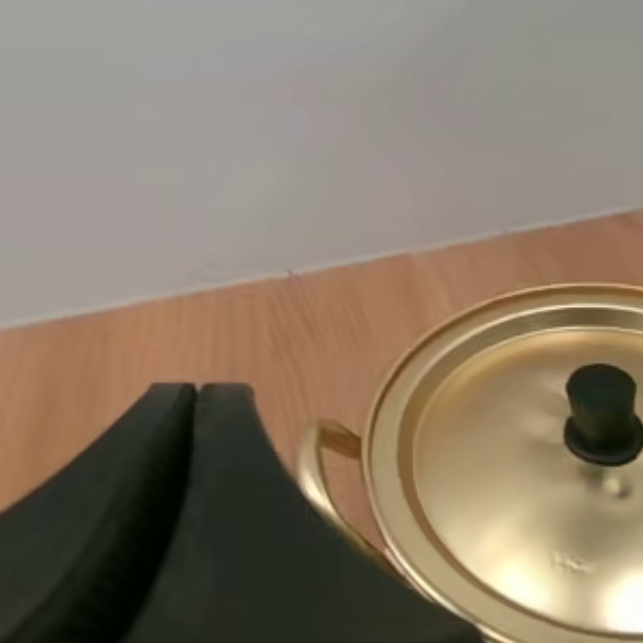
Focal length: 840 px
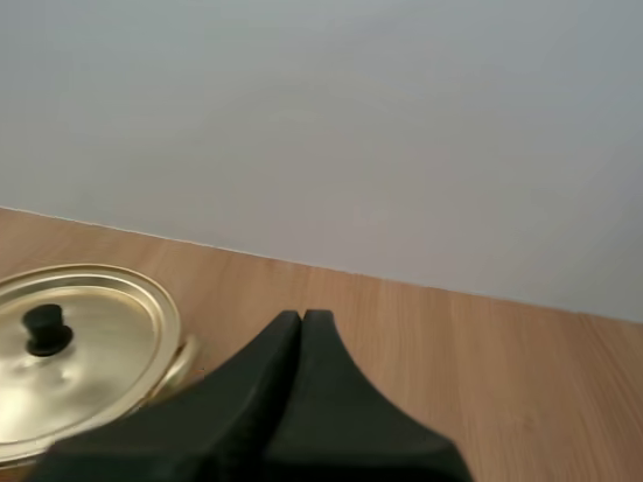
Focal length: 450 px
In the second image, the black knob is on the left.
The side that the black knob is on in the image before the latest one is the right.
